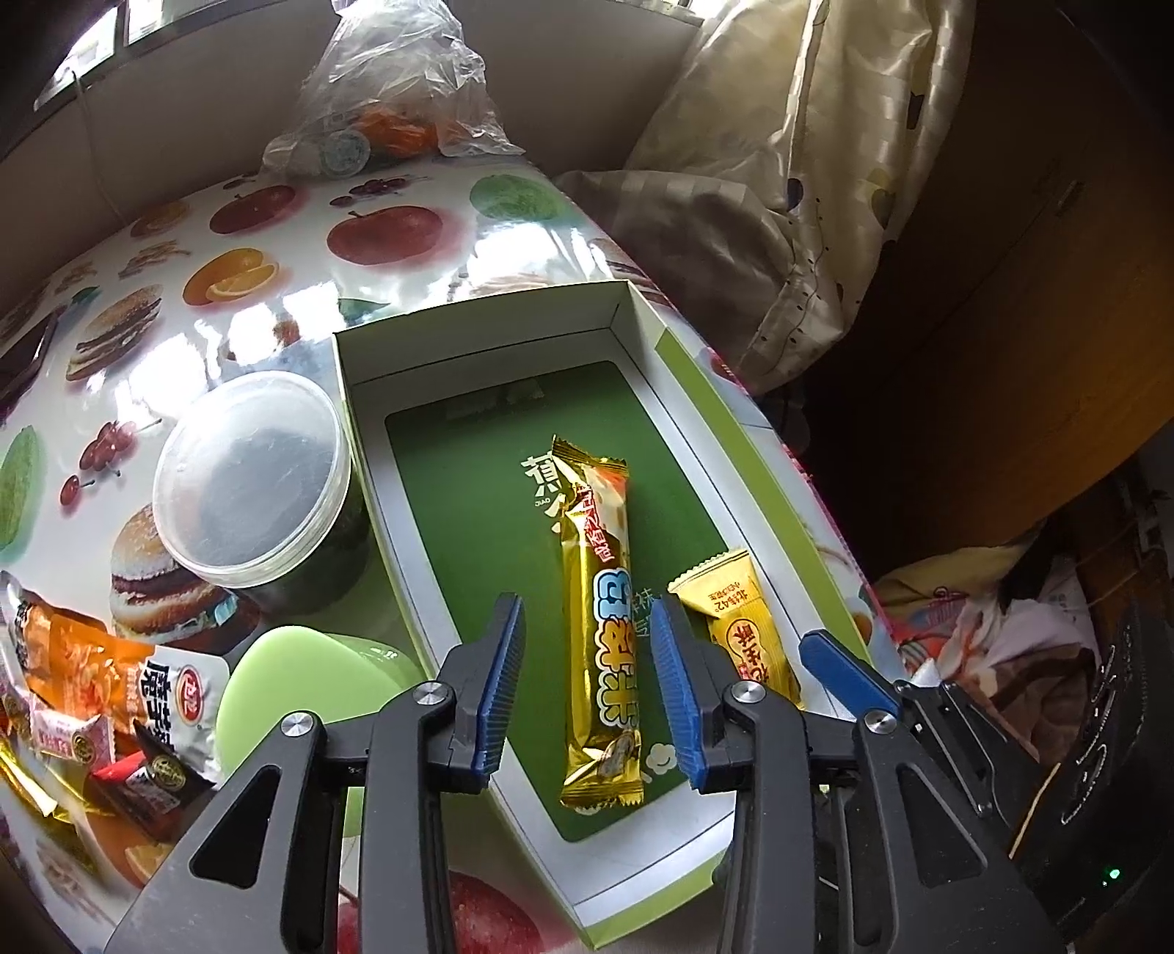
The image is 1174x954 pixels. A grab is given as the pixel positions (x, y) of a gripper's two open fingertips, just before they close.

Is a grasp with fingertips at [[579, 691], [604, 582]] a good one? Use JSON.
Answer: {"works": false, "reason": "too_narrow"}

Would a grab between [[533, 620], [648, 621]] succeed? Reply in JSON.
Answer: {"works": true}

